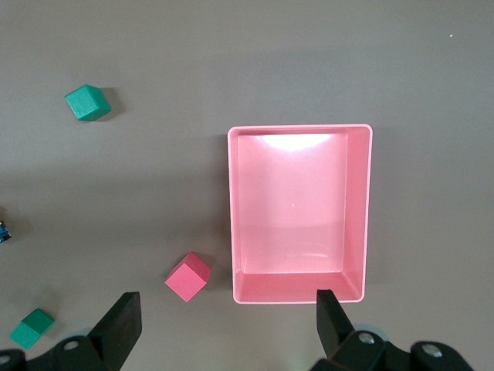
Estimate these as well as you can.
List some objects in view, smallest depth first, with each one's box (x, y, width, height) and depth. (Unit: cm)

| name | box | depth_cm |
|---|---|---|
| green cube | [65, 84, 46, 37] | 54.2 |
| pink cube | [165, 252, 46, 50] | 58.2 |
| pink plastic bin | [228, 124, 144, 180] | 60.9 |
| small blue object | [0, 221, 12, 22] | 62.7 |
| green cube | [10, 308, 44, 41] | 63.9 |

